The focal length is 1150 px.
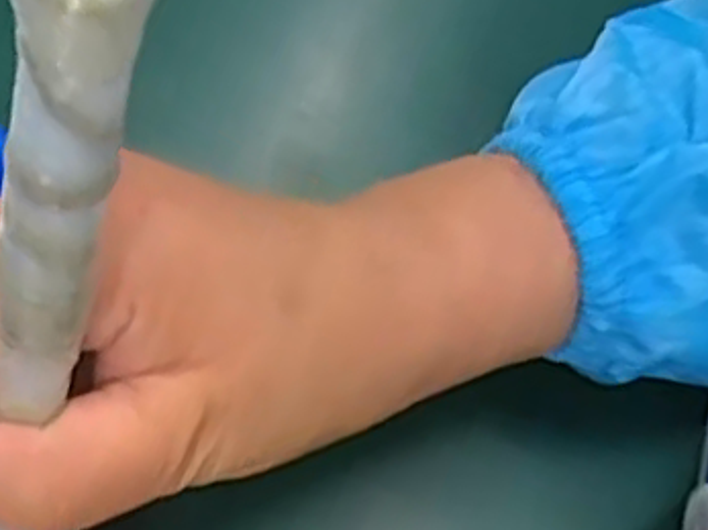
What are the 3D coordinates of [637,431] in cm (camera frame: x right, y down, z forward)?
(7.8, 4.6, 33.1)

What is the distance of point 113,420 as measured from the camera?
214mm

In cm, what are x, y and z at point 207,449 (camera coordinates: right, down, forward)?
(-2.9, 3.6, 22.6)

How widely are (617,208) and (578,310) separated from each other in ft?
0.090

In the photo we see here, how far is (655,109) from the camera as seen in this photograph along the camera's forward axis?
29.5cm

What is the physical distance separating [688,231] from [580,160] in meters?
0.030

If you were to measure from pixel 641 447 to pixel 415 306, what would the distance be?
112 mm

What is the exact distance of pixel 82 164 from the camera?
0.538ft

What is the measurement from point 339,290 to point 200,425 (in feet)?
0.131

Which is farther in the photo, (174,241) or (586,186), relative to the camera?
(586,186)

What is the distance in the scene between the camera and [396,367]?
25.0 cm

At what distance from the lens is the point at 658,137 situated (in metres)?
0.289

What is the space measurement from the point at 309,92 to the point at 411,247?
40.2cm

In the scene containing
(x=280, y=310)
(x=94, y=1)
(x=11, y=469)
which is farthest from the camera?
(x=280, y=310)

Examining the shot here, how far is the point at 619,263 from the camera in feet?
0.930

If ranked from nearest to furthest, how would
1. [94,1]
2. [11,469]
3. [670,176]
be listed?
[94,1], [11,469], [670,176]

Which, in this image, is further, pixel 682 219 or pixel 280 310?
pixel 682 219

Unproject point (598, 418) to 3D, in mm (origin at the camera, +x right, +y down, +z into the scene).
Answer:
(68, 43, 331)

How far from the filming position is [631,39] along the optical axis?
31.4 centimetres

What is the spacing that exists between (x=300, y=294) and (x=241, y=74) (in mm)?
429

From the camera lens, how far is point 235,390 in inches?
8.79

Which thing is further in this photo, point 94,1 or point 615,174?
point 615,174

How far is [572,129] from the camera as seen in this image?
0.297m
